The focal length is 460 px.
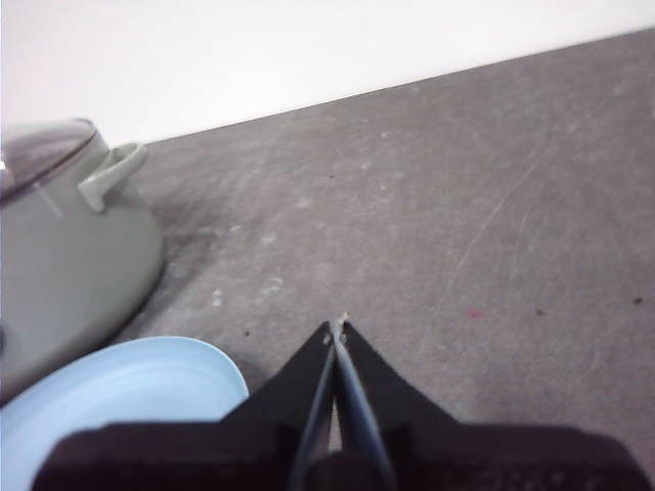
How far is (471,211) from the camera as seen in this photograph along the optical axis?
14.96 inches

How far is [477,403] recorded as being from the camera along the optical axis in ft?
0.779

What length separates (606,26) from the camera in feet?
2.083

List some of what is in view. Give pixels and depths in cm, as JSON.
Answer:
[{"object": "plate", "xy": [114, 393], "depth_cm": 31.1}, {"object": "steamer", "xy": [61, 257], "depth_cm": 31.5}]

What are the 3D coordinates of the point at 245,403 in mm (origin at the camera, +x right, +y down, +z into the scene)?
(-17, 30, 86)

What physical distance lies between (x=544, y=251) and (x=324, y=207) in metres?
0.214

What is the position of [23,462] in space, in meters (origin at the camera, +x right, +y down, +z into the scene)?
(-0.191, 0.134, 0.281)

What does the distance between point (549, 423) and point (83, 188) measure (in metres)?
0.324

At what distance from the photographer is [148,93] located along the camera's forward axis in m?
0.787

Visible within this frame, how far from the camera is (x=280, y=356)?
12.00 inches

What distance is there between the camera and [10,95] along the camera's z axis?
818 mm

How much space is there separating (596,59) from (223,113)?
1.833 ft

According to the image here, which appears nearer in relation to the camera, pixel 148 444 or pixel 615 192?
pixel 148 444

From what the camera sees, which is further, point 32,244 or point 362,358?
point 32,244

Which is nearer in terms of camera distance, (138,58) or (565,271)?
(565,271)

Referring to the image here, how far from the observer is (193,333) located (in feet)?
1.147

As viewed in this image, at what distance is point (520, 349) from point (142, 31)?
0.732m

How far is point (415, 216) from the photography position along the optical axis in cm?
39.8
